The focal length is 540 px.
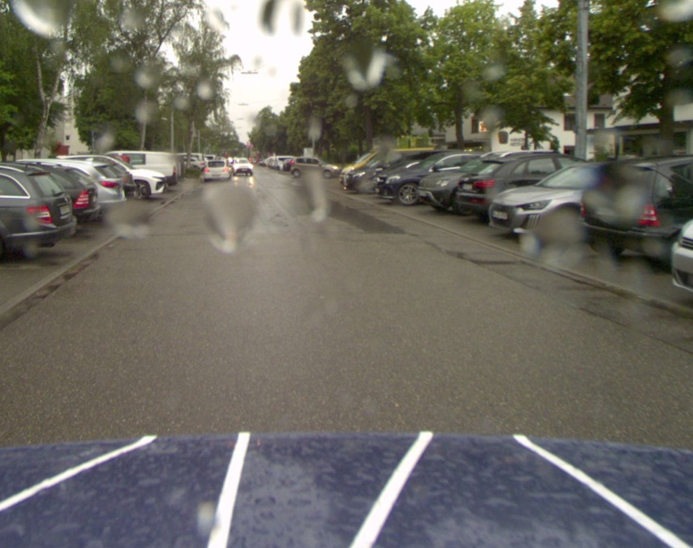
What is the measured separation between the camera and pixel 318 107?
165 ft

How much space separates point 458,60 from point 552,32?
43.8ft

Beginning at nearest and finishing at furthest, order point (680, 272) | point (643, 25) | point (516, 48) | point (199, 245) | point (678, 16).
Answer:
point (680, 272), point (199, 245), point (643, 25), point (678, 16), point (516, 48)

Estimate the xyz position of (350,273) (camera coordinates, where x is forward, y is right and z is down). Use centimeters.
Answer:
(801, -1, -3)

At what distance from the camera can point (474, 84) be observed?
3386 centimetres

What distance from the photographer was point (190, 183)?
31.5 m

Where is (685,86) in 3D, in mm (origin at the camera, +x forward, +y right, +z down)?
(19536, 11042, -6403)

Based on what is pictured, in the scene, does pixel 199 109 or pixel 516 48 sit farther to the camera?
pixel 199 109

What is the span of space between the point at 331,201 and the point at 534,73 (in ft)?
46.3

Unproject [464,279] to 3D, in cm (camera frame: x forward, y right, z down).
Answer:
(812, 155, 3)

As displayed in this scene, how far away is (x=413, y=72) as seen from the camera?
30.8 meters

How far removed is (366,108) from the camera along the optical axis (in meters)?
32.5

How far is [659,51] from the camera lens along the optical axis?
56.9 feet

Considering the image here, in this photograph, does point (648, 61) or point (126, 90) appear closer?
point (648, 61)

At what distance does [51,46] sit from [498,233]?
92.3 ft

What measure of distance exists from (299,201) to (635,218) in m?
12.9

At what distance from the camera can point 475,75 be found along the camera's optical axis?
97.5ft

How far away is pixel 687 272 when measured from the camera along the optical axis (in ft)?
20.9

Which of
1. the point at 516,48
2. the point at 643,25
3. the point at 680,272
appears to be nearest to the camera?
the point at 680,272

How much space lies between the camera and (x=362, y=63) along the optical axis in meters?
29.9

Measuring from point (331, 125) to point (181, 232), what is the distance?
4555 cm

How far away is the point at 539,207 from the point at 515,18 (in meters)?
22.0

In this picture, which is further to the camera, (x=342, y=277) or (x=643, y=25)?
(x=643, y=25)
